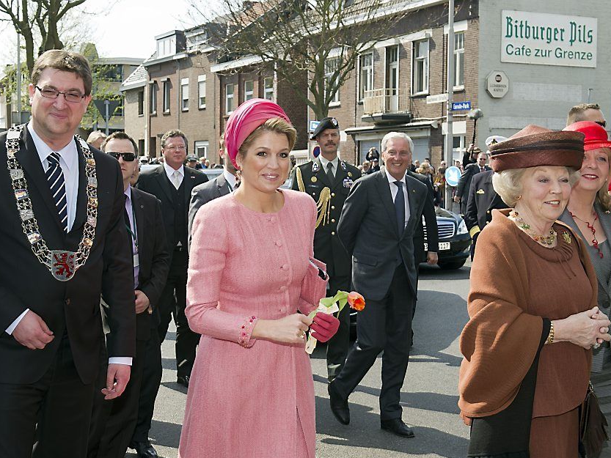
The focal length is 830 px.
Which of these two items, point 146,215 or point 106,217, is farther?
point 146,215

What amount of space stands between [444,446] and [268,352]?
9.71 ft

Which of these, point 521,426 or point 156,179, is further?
point 156,179

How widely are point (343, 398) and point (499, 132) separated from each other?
25561 millimetres

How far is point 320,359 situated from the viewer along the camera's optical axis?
872 cm

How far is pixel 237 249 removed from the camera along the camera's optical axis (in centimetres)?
329

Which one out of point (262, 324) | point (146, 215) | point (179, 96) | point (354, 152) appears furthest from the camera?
point (179, 96)

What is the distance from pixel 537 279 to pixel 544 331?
0.23 m

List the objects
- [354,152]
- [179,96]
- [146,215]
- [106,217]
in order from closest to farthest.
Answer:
1. [106,217]
2. [146,215]
3. [354,152]
4. [179,96]

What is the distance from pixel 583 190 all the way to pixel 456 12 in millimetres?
28450

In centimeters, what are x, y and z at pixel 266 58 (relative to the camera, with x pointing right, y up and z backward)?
(-148, 650, -3148)

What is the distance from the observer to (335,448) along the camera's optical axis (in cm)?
591

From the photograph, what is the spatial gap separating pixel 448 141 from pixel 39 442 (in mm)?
25921

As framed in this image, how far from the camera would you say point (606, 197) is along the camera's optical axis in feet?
14.3

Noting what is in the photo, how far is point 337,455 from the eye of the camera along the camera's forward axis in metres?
5.75

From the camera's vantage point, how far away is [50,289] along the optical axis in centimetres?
339

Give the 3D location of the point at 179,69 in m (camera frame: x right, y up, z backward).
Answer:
(-7.87, 9.98, -51.55)

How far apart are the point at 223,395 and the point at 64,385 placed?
74 centimetres

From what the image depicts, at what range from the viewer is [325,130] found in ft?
24.7

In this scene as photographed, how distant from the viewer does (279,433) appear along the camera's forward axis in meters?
3.28

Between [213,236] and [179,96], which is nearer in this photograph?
[213,236]

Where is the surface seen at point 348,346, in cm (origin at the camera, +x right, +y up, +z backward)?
(37, -102, -721)

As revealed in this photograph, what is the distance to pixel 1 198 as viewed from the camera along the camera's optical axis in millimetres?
3365
